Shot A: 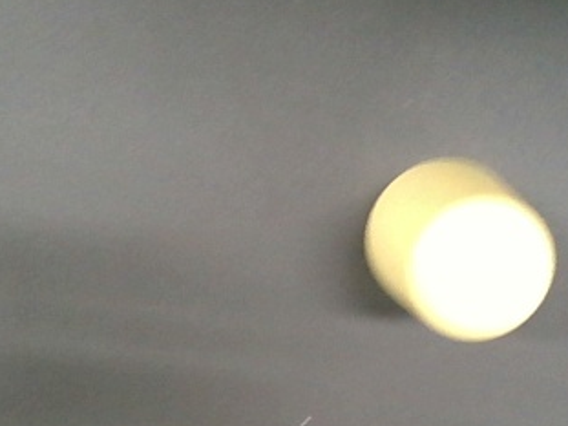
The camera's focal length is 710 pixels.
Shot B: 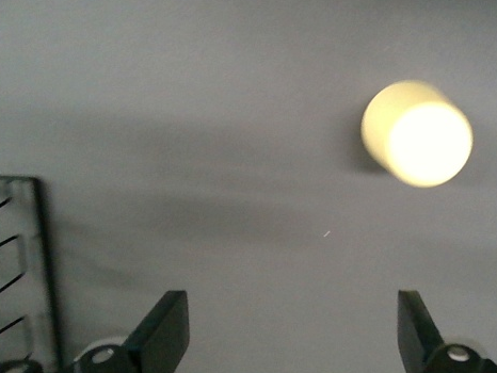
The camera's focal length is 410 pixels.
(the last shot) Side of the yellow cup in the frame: right.
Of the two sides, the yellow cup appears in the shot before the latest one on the right.
